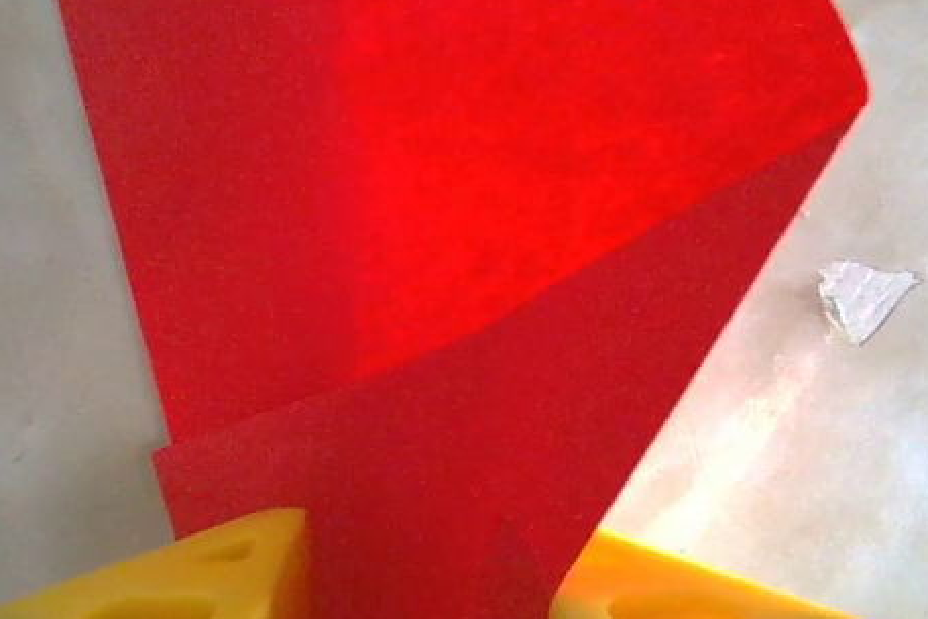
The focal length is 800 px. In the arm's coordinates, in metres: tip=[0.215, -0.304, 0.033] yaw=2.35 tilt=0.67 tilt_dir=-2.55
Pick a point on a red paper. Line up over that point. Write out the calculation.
Red paper: at (471, 80)
Going straight down, the gripper lands at: (412, 551)
Error right in the picture ≈ 0.012 m
Error up in the picture ≈ 0.066 m
Picture right, in the arm's axes = (cos(yaw), sin(yaw)) = (cos(2.35), sin(2.35)) = (-0.703, 0.711)
Picture up, in the arm's axes = (-sin(yaw), cos(yaw)) = (-0.711, -0.703)
Move = error right × picture right + error up × picture up = 0.012 × (-0.703, 0.711) + 0.066 × (-0.711, -0.703) = (-0.055, -0.038) m
New position = tip + move = (0.215, -0.304) + (-0.055, -0.038) = (0.160, -0.342) m
Length of the move = √((-0.055)² + (-0.038)²) = 0.067 m
Already lined up (within 0.02 m)? 0.067 ≥ 0.02, so no
